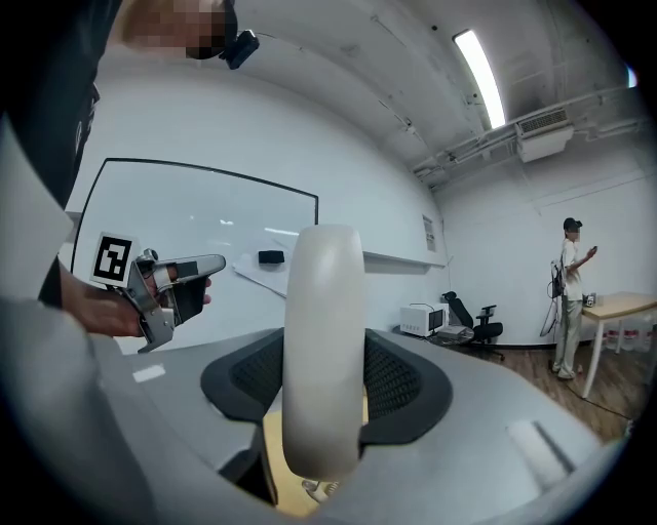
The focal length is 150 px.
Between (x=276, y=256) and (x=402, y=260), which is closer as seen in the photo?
(x=276, y=256)

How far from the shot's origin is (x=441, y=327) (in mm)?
1221

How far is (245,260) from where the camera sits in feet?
2.034

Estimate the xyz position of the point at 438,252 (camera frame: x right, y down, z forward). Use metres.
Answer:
(1.852, -0.100, 2.313)

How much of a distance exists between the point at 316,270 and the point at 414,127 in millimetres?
2322

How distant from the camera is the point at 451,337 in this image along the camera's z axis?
39.64 inches

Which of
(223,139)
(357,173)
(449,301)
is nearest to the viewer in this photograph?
(223,139)

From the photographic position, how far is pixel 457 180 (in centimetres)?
234.4

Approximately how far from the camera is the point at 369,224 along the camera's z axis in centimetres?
137.5

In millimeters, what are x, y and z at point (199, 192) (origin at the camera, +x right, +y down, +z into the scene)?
(-573, -295, 543)

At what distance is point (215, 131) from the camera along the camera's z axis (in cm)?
65.5

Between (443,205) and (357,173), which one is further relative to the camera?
(443,205)

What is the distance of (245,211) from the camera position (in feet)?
2.142

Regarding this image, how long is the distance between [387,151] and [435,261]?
186.0cm

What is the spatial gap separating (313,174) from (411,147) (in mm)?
1954

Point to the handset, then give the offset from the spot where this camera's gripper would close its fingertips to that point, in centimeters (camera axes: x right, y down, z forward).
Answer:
(323,349), offset (0.4, -0.4, -2.9)

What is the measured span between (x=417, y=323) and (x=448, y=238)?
2215 millimetres

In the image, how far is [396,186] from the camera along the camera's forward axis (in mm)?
1881
